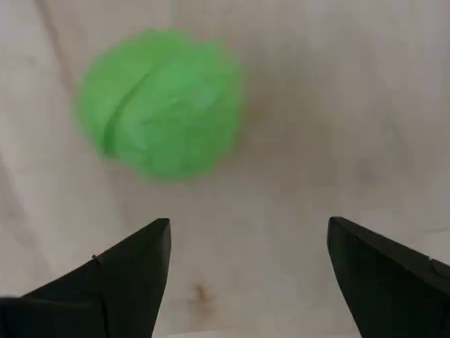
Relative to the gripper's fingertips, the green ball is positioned 26 millimetres to the left, 45 millimetres up and 1 millimetre back.
